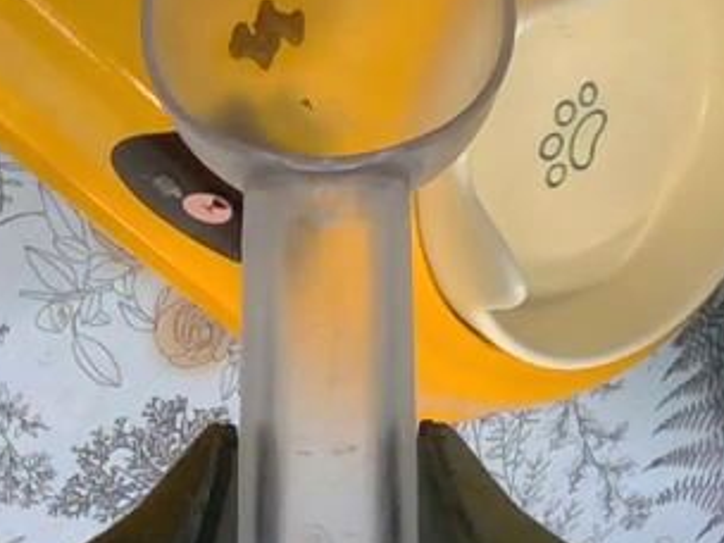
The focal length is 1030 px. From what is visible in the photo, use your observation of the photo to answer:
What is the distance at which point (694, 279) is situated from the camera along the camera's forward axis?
0.321 meters

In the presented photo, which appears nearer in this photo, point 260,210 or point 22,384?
point 260,210

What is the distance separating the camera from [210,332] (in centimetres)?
29.7

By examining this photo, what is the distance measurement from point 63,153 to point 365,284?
0.124m

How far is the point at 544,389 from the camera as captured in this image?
1.024ft

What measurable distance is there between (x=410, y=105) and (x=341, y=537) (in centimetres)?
5.8

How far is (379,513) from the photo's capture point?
0.131 metres

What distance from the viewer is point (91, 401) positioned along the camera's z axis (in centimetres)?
28.6

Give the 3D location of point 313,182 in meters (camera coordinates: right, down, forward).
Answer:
(-0.007, -0.012, 0.139)

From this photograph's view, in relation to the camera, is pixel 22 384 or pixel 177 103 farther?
pixel 22 384

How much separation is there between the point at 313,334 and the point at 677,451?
337 mm

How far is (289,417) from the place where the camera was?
132 millimetres

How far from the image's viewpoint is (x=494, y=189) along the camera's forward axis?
29.4 cm

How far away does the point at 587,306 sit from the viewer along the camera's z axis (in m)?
0.320

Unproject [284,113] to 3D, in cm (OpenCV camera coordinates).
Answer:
(-1.0, -2.1, 13.9)

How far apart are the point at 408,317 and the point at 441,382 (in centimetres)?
15.4

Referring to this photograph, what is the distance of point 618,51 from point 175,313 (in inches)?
5.78

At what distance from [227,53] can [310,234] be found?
2.7cm

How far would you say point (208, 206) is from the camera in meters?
0.240

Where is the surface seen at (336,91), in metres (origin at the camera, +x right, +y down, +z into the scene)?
(-0.004, -0.024, 0.139)
